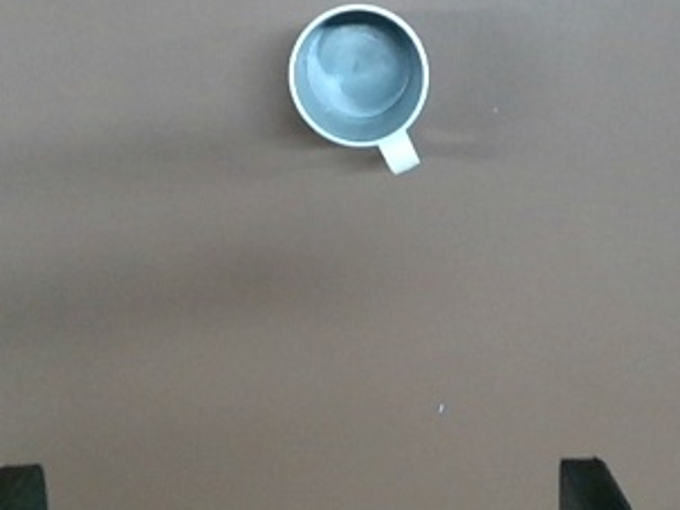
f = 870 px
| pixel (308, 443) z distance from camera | 67 centimeters |
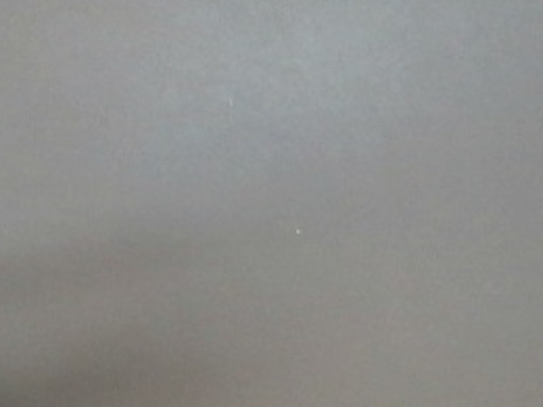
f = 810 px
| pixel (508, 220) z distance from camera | 63 centimeters |
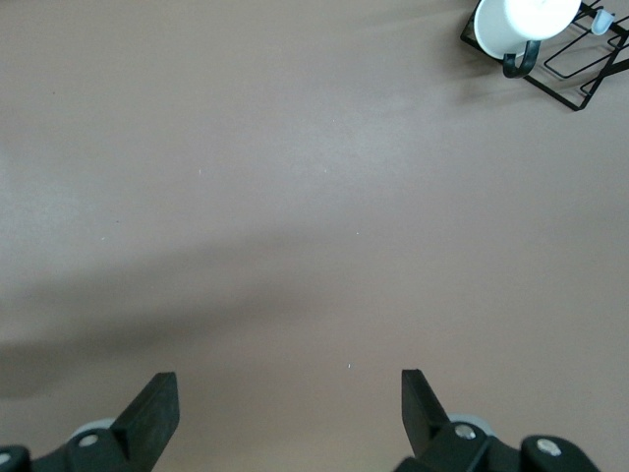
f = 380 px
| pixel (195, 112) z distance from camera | 58 centimeters |
